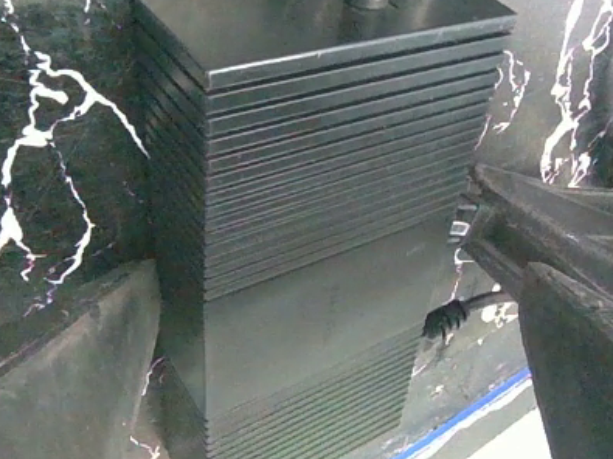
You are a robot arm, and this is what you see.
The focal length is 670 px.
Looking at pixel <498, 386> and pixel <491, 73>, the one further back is pixel <498, 386>.
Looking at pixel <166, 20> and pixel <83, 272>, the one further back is pixel <83, 272>.
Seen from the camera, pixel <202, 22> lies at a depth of 11 centimetres.
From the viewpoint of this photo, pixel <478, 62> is 13 centimetres away.
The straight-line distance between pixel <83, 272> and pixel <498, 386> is 27 centimetres.
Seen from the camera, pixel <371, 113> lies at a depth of 12 centimetres.
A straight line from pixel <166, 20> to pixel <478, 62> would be 6 centimetres long.
